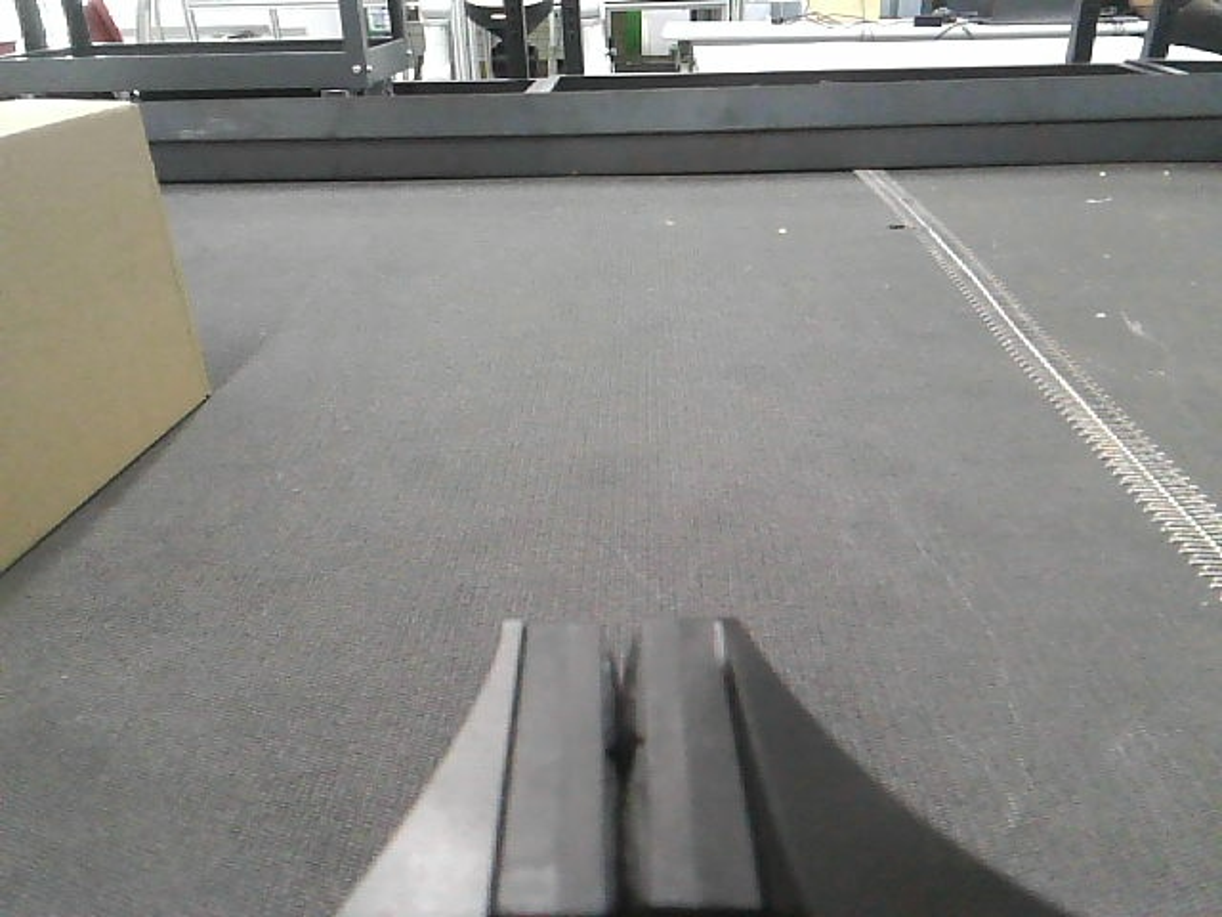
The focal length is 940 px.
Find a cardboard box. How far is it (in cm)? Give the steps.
Position in the image: (100, 344)
Opposite edges: (104, 102), (104, 484)
Size in pixels = 484 - 102 = 382 px
Real size ≈ 17.5 cm
Depth = focal length * real size / size in pixels = 940 * 17.5 / 382 = 43.1 cm
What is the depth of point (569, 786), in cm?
8.3
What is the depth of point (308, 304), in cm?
65.5
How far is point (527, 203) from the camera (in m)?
0.877
